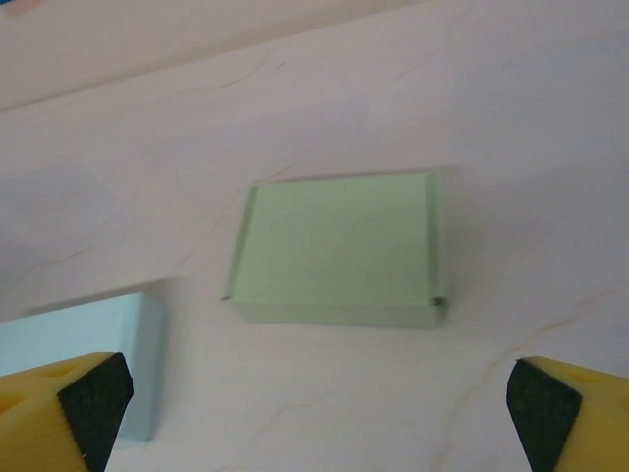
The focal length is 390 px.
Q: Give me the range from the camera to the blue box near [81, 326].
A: Around 29.9 cm
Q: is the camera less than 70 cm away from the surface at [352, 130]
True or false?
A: True
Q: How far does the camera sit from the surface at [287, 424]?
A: Around 26.2 cm
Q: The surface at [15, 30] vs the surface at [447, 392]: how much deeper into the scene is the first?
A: Around 25.1 cm
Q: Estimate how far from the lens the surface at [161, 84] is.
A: Around 51.7 cm
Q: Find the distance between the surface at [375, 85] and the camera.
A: Around 40.3 cm
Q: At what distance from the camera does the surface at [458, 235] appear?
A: Around 29.6 cm
